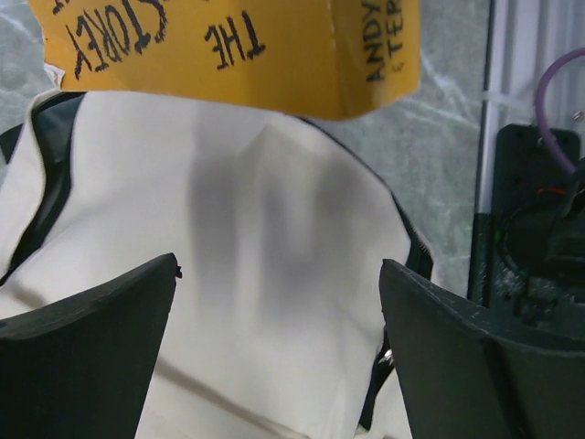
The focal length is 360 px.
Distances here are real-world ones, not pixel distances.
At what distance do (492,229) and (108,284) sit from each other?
1.002 feet

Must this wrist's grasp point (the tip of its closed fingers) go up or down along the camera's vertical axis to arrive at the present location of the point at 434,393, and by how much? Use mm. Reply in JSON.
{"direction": "down", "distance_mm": 26}

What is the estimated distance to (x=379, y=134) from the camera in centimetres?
31.9

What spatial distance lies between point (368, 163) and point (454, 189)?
0.261ft

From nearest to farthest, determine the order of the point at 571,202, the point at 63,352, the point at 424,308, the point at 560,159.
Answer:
1. the point at 63,352
2. the point at 424,308
3. the point at 571,202
4. the point at 560,159

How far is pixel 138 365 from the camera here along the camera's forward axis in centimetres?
11.2

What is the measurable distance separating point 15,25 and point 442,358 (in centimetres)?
43.4

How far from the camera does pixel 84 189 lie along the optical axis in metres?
0.253

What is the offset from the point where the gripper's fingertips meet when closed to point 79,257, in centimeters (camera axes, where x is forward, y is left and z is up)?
(9.6, 14.0, -0.7)

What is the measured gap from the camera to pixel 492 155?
31.5cm

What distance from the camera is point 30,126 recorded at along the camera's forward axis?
26.0cm

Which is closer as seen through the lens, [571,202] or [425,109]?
[571,202]

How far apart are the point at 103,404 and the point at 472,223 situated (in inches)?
12.09

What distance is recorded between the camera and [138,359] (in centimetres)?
11.2

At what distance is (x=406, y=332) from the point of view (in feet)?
0.370

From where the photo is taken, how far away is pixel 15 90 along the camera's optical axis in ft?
1.056

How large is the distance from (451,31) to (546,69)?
9.2 centimetres

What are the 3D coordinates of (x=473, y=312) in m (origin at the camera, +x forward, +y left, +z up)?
(0.089, -0.045, -0.023)

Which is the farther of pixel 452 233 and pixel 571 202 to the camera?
pixel 452 233

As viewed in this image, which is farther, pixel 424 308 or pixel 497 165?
pixel 497 165

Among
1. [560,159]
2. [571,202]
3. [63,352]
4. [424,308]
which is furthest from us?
[560,159]

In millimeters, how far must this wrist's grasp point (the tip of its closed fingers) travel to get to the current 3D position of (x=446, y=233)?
216

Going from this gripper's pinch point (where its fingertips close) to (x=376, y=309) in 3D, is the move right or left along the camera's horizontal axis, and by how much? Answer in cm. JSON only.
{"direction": "right", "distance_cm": 5.9}

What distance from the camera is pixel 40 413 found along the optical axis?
0.232 ft

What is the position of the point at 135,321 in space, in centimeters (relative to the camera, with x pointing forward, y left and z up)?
(11.0, 4.8, -3.1)

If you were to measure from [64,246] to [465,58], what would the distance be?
367 mm

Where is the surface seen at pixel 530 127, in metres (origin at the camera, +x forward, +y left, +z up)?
(0.310, -0.209, 0.082)
